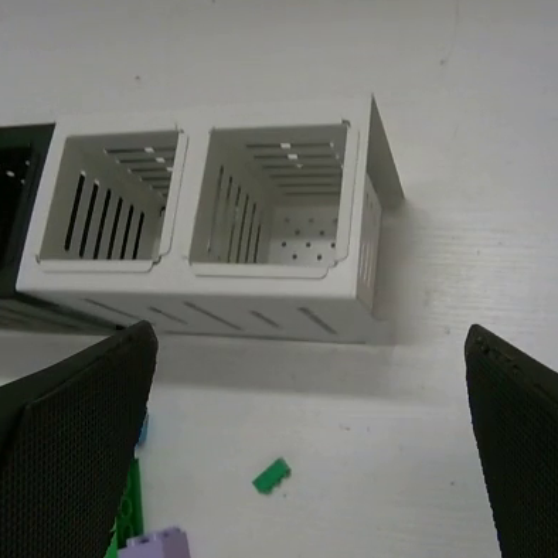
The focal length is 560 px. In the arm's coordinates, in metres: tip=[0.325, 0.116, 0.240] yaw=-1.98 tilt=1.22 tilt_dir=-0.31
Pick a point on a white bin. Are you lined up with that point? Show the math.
White bin: pixel (215, 221)
Spot straight below the gripper: (412, 408)
Error right in the image ~ -0.090 m
Error up in the image ~ 0.091 m
Image right, in the arm's axes = (cos(yaw), sin(yaw)) = (cos(-1.98), sin(-1.98)) = (-0.398, -0.917)
Image up, in the arm's axes = (-sin(yaw), cos(yaw)) = (0.917, -0.398)
Move = error right * image right + error up * image up = -0.090 * (-0.398, -0.917) + 0.091 * (0.917, -0.398) = (0.119, 0.046) m
Target = tip + move = (0.325, 0.116) + (0.119, 0.046) = (0.444, 0.162) m
Length of the move = sqrt(0.119**2 + 0.046**2) = 0.128 m
Lined up (within 0.02 m)? 0.128 >= 0.02, so no
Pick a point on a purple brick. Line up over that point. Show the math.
Purple brick: pixel (159, 551)
Spot straight below the gripper: (412, 408)
Error right in the image ~ -0.155 m
Error up in the image ~ -0.088 m
Image right, in the arm's axes = (cos(yaw), sin(yaw)) = (cos(-1.98), sin(-1.98)) = (-0.398, -0.917)
Image up, in the arm's axes = (-sin(yaw), cos(yaw)) = (0.917, -0.398)
Move = error right * image right + error up * image up = -0.155 * (-0.398, -0.917) + (-0.088) * (0.917, -0.398) = (-0.019, 0.177) m
Target = tip + move = (0.325, 0.116) + (-0.019, 0.177) = (0.306, 0.293) m
Length of the move = sqrt((-0.019)**2 + 0.177**2) = 0.178 m
Lined up before the move (within 0.02 m)? 0.178 >= 0.02, so no
